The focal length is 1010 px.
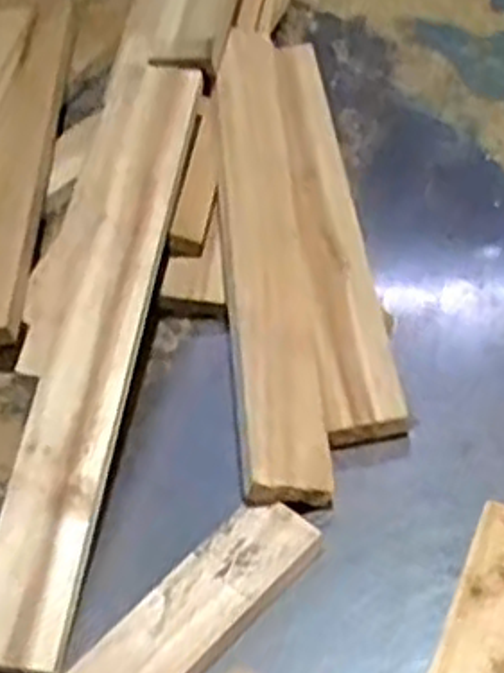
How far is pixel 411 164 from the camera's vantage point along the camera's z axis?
3.204 ft

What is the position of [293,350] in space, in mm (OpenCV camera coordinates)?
(32, 11, 770)

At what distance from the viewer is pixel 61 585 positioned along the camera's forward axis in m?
0.667

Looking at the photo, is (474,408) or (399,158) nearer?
(474,408)

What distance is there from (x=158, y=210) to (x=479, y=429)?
30.3 centimetres

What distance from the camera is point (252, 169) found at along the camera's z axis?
0.889 m

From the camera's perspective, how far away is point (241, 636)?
63.2 cm

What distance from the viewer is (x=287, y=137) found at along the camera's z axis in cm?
93.8

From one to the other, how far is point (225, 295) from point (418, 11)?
1.678 ft

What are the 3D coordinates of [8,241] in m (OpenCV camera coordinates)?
(-0.211, -0.081, 0.911)

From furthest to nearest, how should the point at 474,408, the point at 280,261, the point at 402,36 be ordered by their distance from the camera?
the point at 402,36 > the point at 280,261 > the point at 474,408

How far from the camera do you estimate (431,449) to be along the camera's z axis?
725 millimetres

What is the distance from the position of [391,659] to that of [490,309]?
322 millimetres

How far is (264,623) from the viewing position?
0.637m

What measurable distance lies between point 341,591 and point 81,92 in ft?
2.344

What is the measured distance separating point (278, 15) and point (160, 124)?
33.9 cm

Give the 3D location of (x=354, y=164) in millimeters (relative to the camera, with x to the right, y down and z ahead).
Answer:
(100, -166, 985)

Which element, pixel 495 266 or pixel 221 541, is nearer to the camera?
pixel 221 541

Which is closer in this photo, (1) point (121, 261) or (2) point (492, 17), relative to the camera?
(1) point (121, 261)

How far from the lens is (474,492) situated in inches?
27.34

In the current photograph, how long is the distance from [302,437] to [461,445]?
11.8cm

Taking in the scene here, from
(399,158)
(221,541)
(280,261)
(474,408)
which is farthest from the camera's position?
(399,158)

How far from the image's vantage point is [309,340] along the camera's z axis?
2.560ft
